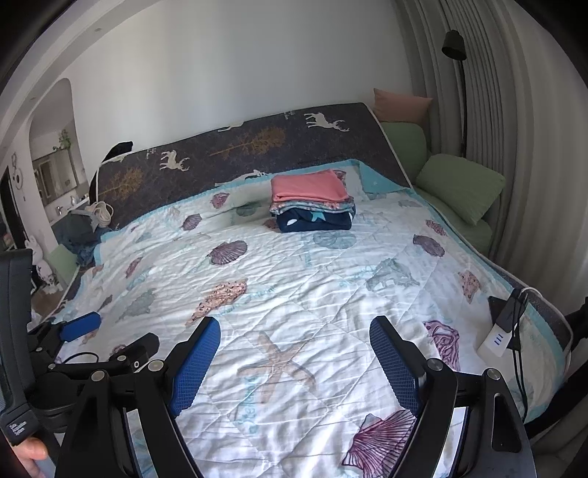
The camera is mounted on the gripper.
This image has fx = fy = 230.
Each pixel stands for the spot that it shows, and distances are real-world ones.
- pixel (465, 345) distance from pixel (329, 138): 1057 millimeters
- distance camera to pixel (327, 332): 320 millimeters
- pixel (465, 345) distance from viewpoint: 258 millimeters
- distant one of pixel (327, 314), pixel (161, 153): pixel (161, 153)
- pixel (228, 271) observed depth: 453 millimeters
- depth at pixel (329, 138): 1015 millimeters
